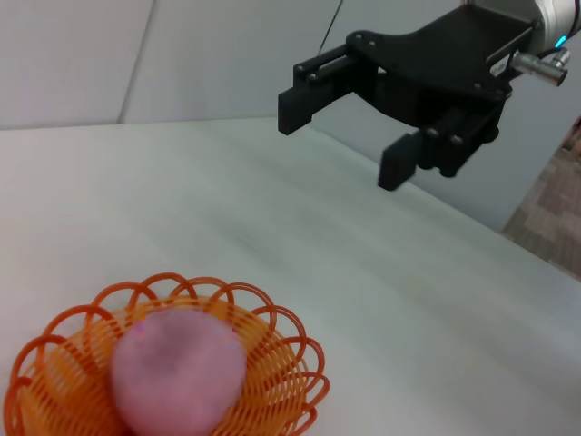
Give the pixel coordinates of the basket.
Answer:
[289, 382]

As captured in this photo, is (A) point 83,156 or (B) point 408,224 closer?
(A) point 83,156

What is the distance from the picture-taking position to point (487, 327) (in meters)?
0.556

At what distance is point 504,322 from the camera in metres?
0.579

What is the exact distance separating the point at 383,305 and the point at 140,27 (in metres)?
0.358

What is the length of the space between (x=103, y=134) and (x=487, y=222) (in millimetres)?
570

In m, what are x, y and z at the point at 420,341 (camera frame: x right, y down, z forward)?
(0.118, 0.106, 0.482)

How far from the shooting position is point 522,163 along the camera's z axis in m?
0.794

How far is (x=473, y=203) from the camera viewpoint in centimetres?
84.3

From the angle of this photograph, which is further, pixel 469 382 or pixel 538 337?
pixel 538 337

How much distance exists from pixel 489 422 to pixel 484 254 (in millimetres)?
343

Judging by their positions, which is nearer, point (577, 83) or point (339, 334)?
point (339, 334)

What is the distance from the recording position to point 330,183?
2.381ft

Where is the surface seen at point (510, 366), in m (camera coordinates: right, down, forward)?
(0.205, 0.133, 0.508)

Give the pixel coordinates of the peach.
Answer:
(179, 369)

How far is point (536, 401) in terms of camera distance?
47.3cm

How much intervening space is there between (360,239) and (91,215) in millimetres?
293

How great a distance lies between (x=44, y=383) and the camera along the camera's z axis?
0.920ft

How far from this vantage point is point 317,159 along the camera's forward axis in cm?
78.8
